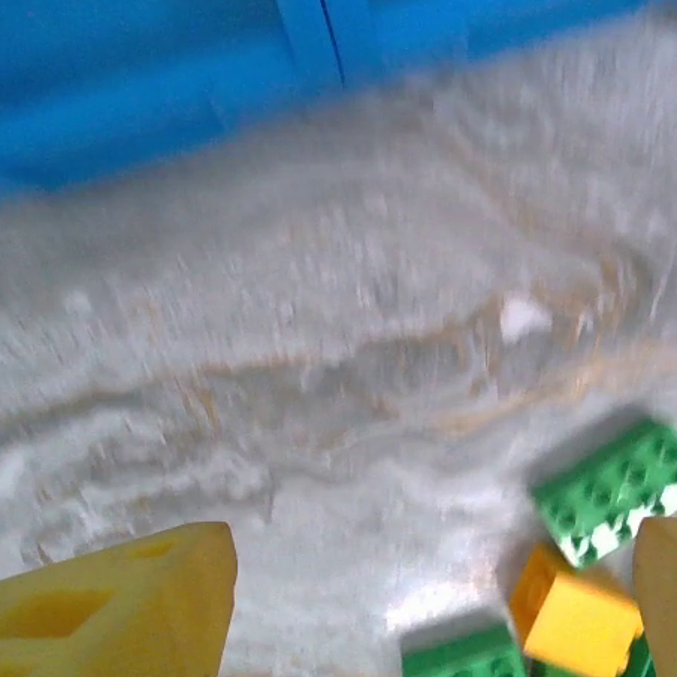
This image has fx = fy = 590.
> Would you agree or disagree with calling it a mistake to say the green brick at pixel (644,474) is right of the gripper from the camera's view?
Disagree
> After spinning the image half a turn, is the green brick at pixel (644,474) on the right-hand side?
No
